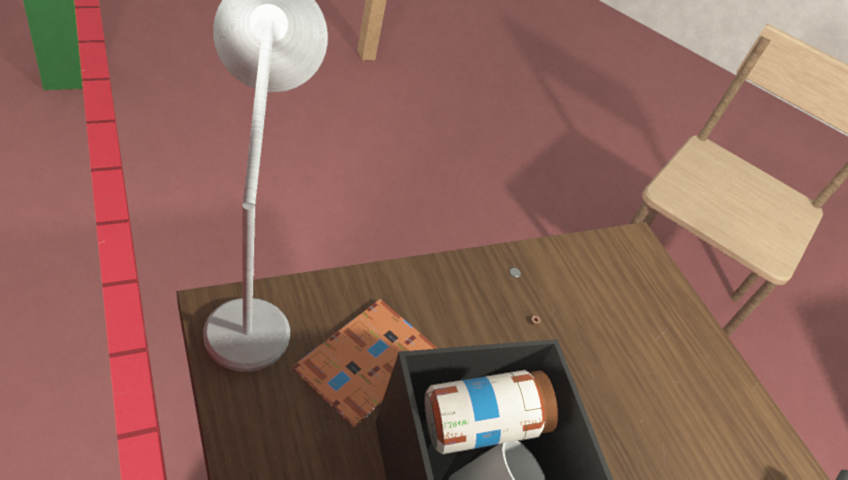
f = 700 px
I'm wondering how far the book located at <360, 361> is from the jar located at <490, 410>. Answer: 0.27 meters
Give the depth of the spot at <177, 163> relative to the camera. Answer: 2.29 meters
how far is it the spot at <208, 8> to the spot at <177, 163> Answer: 0.94 meters
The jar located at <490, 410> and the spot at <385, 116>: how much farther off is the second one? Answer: 1.93 meters
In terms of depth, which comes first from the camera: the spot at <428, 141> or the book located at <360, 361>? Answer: The book located at <360, 361>
